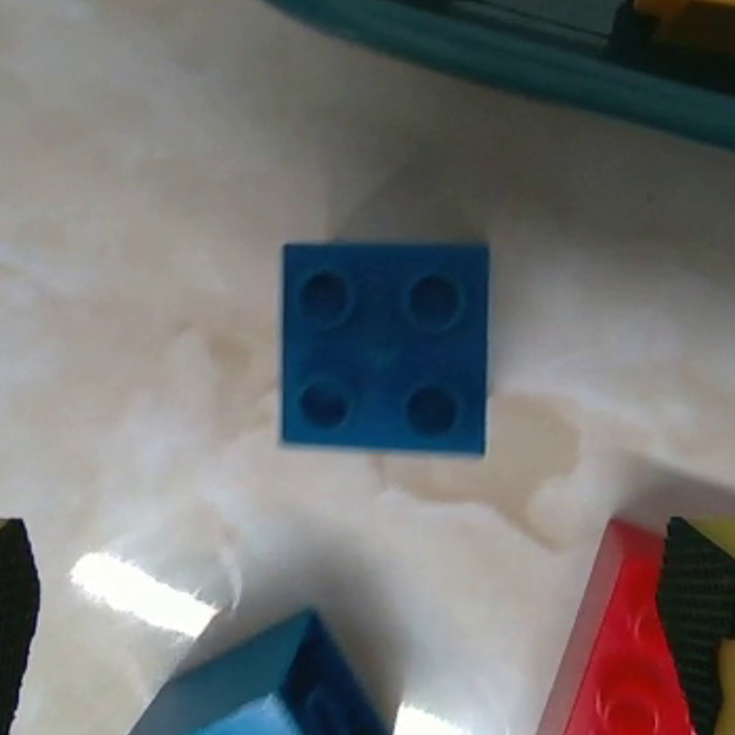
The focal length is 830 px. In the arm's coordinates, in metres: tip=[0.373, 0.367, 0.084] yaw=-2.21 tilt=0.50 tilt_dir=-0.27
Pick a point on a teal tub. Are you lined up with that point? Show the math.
Teal tub: pixel (513, 51)
Spot straight below the gripper: (416, 431)
Gap right in the image: about 0.018 m
Gap up in the image: about 0.057 m
Image right, in the arm's axes = (cos(yaw), sin(yaw)) = (cos(-2.21), sin(-2.21)) = (-0.597, -0.803)
Image up, in the arm's axes = (-sin(yaw), cos(yaw)) = (0.803, -0.597)
Move = gap right * image right + gap up * image up = 0.018 * (-0.597, -0.803) + 0.057 * (0.803, -0.597) = (0.035, -0.048) m
Goal = tip + move = (0.373, 0.367) + (0.035, -0.048) = (0.408, 0.319) m
Length of the move = sqrt(0.035^2 + (-0.048)^2) = 0.059 m
Lined up (within 0.02 m)? 0.059 >= 0.02, so no
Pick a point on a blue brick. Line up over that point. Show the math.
Blue brick: pixel (387, 347)
Spot straight below the gripper: (416, 431)
Gap right in the image: about 0.000 m
Gap up in the image: about 0.021 m
Image right, in the arm's axes = (cos(yaw), sin(yaw)) = (cos(-2.21), sin(-2.21)) = (-0.597, -0.803)
Image up, in the arm's axes = (-sin(yaw), cos(yaw)) = (0.803, -0.597)
Move = gap right * image right + gap up * image up = 0.000 * (-0.597, -0.803) + 0.021 * (0.803, -0.597) = (0.017, -0.013) m
Goal = tip + move = (0.373, 0.367) + (0.017, -0.013) = (0.390, 0.354) m
Length of the move = sqrt(0.017^2 + (-0.013)^2) = 0.021 m
Lined up already (within 0.02 m)? 0.021 >= 0.02, so no
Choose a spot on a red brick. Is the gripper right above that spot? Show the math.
Red brick: pixel (618, 660)
Spot straight below the gripper: (416, 431)
Gap right in the image: about 0.036 m
Gap up in the image: about -0.033 m
Image right, in the arm's axes = (cos(yaw), sin(yaw)) = (cos(-2.21), sin(-2.21)) = (-0.597, -0.803)
Image up, in the arm's axes = (-sin(yaw), cos(yaw)) = (0.803, -0.597)
Move = gap right * image right + gap up * image up = 0.036 * (-0.597, -0.803) + (-0.033) * (0.803, -0.597) = (-0.048, -0.009) m
Goal = tip + move = (0.373, 0.367) + (-0.048, -0.009) = (0.325, 0.358) m
Length of the move = sqrt((-0.048)^2 + (-0.009)^2) = 0.049 m
Lined up (within 0.02 m)? 0.049 >= 0.02, so no
